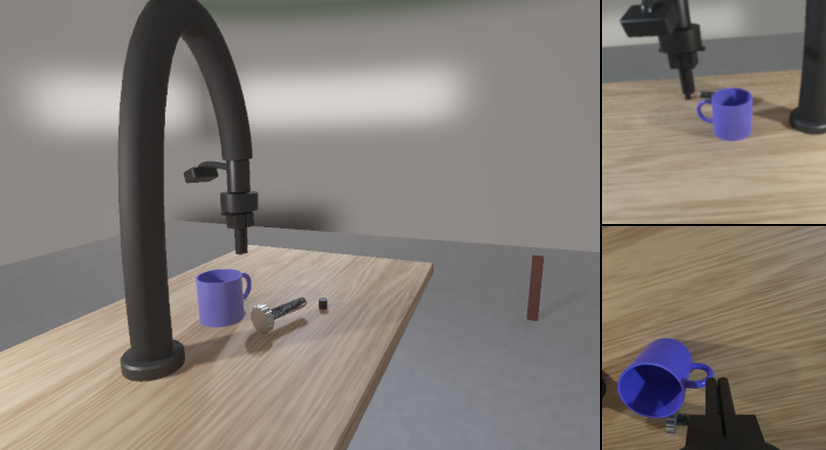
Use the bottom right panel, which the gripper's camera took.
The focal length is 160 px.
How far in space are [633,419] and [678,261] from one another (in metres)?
0.31

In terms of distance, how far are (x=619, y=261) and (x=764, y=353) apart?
0.26 metres

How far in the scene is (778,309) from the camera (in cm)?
24.6

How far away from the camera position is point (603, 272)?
0.726 ft

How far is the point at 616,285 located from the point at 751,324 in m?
0.21

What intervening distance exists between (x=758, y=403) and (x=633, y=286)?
0.29 m

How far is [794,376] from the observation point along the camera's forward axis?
286 mm

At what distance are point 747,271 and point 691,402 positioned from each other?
0.800 ft

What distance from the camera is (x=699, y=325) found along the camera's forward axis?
0.25 meters

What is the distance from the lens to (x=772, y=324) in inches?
9.97

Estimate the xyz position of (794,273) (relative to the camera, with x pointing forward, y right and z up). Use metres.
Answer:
(0.229, 0.112, 0.089)

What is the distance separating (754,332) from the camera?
25.7cm

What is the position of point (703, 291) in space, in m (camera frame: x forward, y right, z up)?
(0.234, -0.016, 0.068)

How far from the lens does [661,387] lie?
0.26 metres

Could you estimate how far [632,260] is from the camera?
0.714 feet

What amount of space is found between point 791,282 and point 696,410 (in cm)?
27.2

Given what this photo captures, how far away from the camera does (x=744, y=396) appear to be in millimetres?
299

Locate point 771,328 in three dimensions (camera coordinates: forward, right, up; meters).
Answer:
(0.256, 0.089, 0.014)
